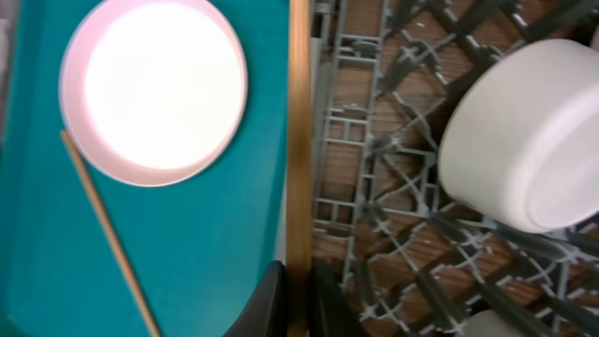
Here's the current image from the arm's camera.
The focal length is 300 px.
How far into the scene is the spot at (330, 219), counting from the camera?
26.6 centimeters.
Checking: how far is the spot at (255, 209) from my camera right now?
28.6 centimeters.
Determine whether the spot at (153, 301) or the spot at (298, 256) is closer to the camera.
The spot at (298, 256).
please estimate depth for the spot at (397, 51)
26.3 centimeters.
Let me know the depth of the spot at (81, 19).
31.2 centimeters.
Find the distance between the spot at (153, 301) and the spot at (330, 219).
19.8 centimeters.
